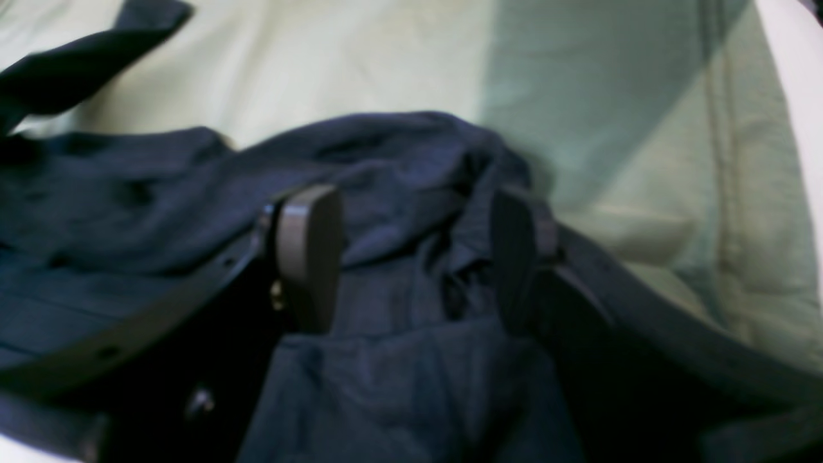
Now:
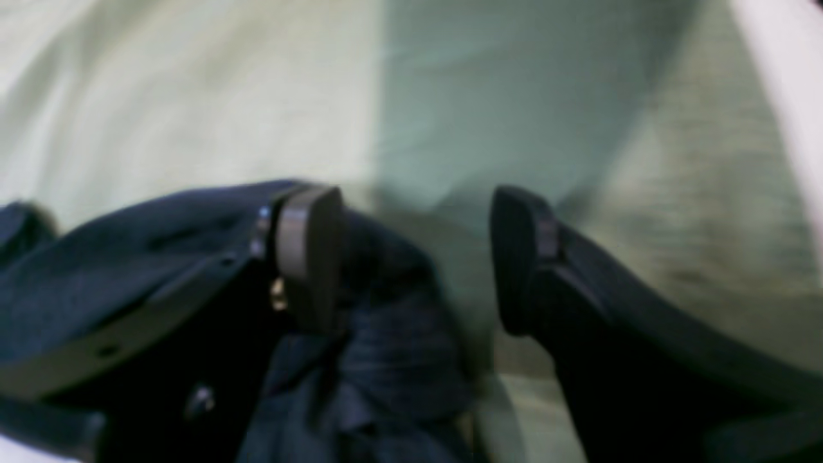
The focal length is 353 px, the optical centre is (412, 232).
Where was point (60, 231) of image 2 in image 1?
[236, 148]
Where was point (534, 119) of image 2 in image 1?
[599, 92]
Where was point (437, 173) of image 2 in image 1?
[525, 123]
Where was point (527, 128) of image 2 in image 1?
[593, 97]
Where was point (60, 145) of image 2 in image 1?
[238, 88]
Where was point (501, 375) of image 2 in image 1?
hidden
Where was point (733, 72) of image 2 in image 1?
[748, 71]
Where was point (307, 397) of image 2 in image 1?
[439, 244]
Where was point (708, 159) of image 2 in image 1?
[725, 126]
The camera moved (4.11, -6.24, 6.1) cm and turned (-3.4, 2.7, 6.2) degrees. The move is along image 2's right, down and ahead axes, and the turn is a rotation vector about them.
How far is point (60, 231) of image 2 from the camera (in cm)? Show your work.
Match in image 1: (236, 148)
Lens distortion: small
Without the rotation = (236, 148) rotated by (3.4, -2.7, -6.2) degrees = (202, 144)
Disparity in x = 202 - 60 = 142 px
Pixels from centre = 202 - 412 = -210 px
Depth = (focal length · move right - pixels from centre · move ahead) / disparity = (353 · 4.11 - (-210) · 6.1) / 142 = (1450.83 - (-1281)) / 142 = 2731.83 / 142 = 19.2 cm
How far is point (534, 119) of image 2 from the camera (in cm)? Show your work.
Match in image 1: (599, 92)
Lens distortion: small
Without the rotation = (599, 92) rotated by (3.4, -2.7, -6.2) degrees = (566, 52)
Disparity in y = 52 - 119 = -67 px
Pixels from centre = 52 - 232 = -180 px
Depth = (focal length · move down - pixels from centre · move ahead) / disparity = (353 · (-6.24) - (-180) · 6.1) / (-67) = (-2202.72 - (-1098)) / (-67) = -1104.72 / (-67) = 16.5 cm
